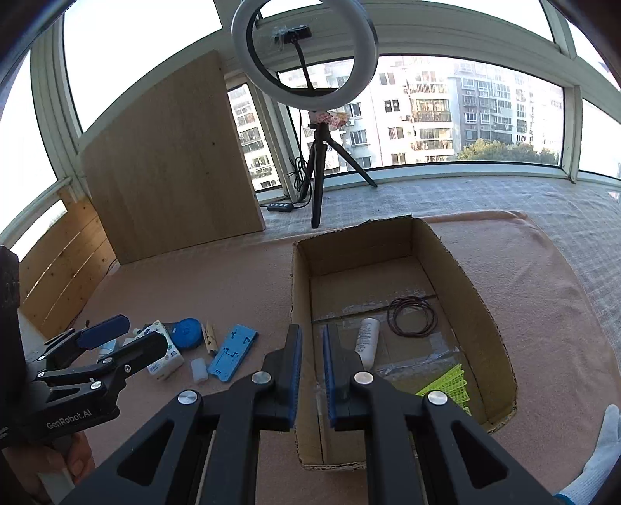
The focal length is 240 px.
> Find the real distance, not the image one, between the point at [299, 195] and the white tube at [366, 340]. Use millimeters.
417 millimetres
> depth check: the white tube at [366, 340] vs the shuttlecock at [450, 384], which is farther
the white tube
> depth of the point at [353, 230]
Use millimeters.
304 millimetres
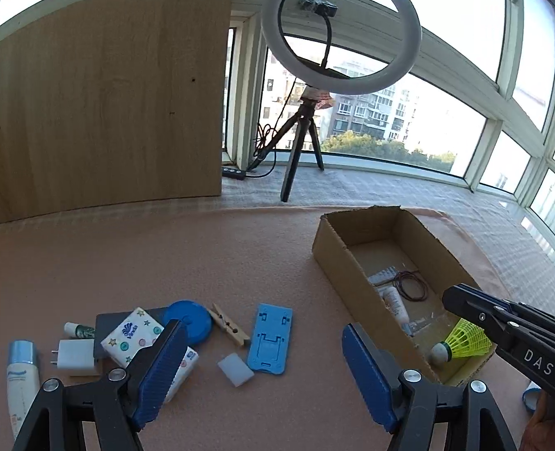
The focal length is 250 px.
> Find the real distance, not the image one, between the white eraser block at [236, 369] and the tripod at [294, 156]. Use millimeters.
368 millimetres
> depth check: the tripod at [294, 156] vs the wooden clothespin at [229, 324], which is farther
the tripod
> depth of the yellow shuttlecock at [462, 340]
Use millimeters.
212 millimetres
